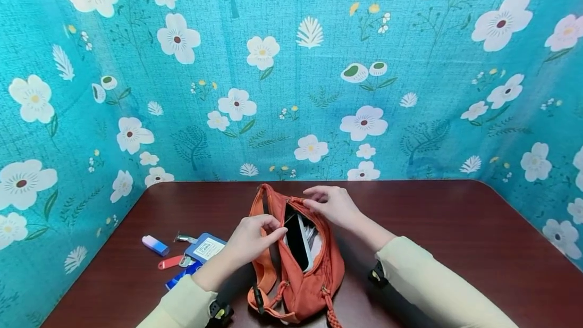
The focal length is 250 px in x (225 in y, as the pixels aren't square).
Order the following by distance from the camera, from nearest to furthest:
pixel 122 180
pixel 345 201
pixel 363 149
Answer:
pixel 345 201 < pixel 122 180 < pixel 363 149

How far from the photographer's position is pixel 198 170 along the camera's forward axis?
2.460 feet

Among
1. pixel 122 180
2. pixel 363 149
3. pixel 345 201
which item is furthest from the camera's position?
pixel 363 149

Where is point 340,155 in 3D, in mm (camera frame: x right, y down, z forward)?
(139, -27, 731)

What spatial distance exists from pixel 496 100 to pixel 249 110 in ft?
1.91

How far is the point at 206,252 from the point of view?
21.98 inches

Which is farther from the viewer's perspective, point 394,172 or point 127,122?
point 394,172

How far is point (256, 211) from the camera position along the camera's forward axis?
1.969ft

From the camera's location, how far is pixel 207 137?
66.2cm

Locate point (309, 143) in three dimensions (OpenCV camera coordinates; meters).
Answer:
(0.049, -0.063, 0.699)

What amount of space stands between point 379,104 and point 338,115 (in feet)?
0.33

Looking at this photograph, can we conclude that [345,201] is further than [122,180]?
No

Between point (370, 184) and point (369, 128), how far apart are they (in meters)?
0.20

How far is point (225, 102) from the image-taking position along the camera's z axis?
0.58 metres

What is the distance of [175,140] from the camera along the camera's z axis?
0.68m

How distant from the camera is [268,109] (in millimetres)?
604

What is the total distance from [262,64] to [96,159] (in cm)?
39.8

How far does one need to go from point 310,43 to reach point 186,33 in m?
0.26

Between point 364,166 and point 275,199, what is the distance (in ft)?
1.07

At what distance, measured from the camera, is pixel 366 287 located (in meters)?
0.48

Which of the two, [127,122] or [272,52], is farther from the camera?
[127,122]

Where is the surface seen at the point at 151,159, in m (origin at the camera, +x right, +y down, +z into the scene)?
(-0.405, -0.015, 0.705)

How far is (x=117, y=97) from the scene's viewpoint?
57.9 cm
